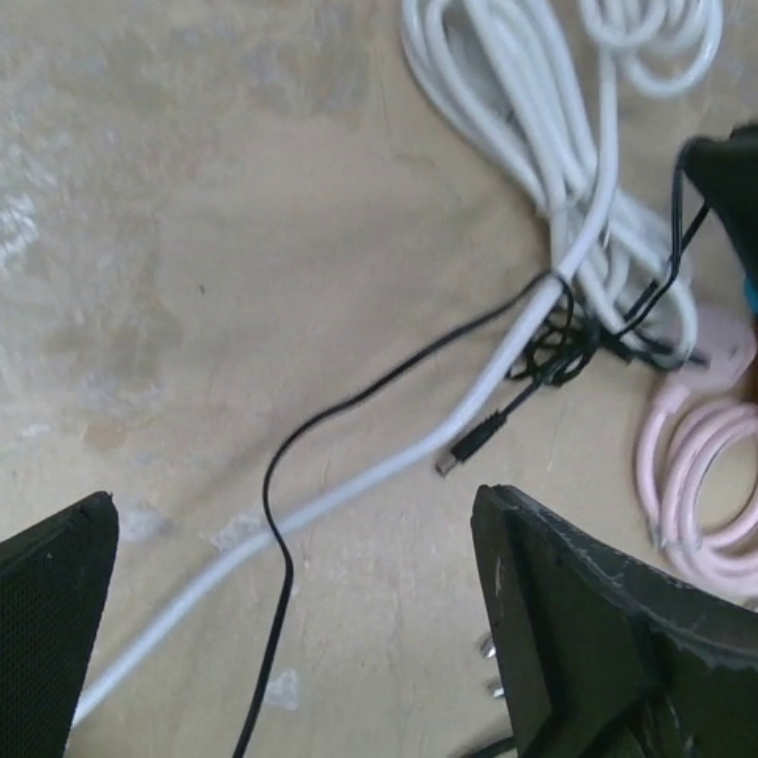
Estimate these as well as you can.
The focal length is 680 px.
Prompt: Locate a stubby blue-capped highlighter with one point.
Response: This image doesn't seem to have a stubby blue-capped highlighter in it.

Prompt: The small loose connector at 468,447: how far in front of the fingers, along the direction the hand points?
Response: About 3.5 inches

